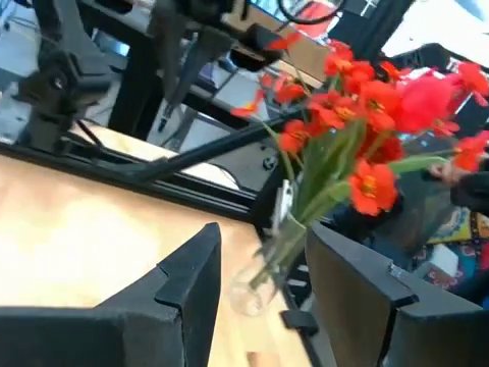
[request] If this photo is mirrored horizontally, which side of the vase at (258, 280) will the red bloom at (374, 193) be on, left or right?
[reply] left
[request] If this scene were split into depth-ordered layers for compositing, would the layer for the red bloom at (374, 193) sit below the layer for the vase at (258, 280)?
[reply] no
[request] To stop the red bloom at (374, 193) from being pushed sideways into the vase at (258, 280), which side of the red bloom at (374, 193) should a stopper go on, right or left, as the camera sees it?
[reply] left
